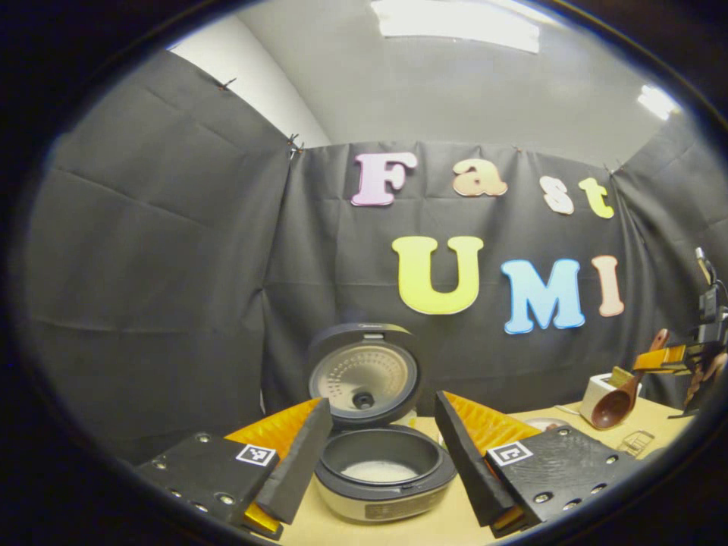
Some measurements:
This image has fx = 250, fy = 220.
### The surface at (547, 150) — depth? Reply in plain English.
Somewhere near 78.1 inches.

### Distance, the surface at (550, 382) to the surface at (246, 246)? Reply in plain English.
54.9 inches

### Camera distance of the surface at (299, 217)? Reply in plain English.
Somewhere near 42.5 inches.

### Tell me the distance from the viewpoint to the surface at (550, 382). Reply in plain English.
Estimated at 25.5 inches.

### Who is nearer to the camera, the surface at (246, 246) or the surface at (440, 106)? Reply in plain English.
The surface at (246, 246) is the nearer one.

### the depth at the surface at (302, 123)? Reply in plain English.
Somewhere near 88.9 inches.

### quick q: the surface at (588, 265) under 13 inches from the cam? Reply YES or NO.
NO.

